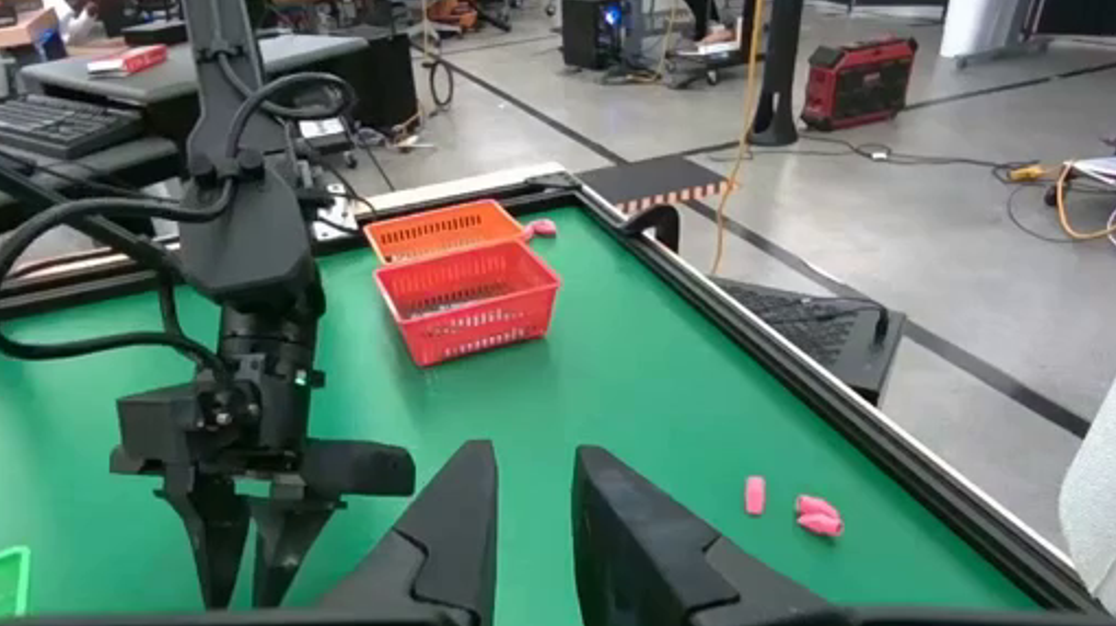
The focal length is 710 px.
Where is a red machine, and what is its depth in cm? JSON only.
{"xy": [861, 75], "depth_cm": 337.6}
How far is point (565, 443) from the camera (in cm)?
53.4
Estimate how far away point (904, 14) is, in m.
4.736
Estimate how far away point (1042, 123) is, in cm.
326.0
